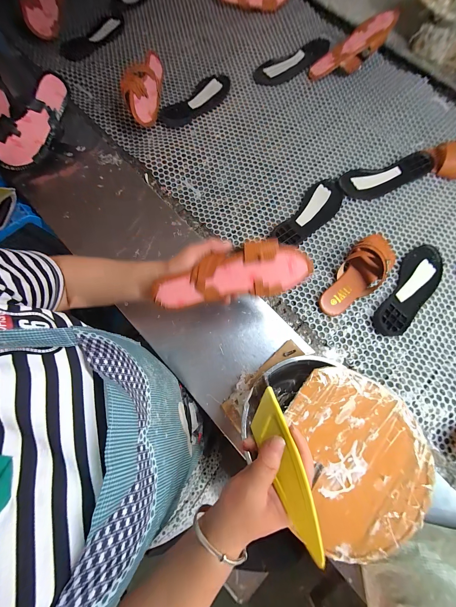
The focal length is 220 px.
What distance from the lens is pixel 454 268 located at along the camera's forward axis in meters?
0.524

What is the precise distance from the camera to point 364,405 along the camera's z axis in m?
0.349

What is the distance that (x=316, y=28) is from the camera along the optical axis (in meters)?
0.745

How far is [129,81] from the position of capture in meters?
0.575

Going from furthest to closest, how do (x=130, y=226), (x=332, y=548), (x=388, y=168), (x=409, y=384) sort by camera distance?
(x=388, y=168) → (x=130, y=226) → (x=409, y=384) → (x=332, y=548)

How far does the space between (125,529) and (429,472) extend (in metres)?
0.417

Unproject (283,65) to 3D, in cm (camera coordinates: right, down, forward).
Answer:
(17.3, -74.2, 67.7)

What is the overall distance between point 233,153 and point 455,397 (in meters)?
0.773

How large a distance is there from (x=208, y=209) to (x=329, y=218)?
0.307 metres

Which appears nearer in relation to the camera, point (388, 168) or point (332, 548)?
point (332, 548)

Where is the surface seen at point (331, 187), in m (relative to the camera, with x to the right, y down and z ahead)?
(0.267, -0.299, 0.562)

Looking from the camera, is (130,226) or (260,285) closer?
(260,285)

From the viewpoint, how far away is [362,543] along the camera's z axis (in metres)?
0.306

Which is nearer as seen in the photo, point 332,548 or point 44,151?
point 332,548

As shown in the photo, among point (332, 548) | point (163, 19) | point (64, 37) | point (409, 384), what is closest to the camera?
point (332, 548)

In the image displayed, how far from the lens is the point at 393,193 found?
0.576 metres

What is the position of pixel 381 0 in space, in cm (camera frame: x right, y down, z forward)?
(51.6, -102.2, 73.3)

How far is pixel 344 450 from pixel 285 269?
294 mm

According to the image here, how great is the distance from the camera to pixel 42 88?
0.501 metres

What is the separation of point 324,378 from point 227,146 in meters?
0.653

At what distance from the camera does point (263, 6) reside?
29.57 inches

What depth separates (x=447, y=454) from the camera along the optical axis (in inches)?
16.59

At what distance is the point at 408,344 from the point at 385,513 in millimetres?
314
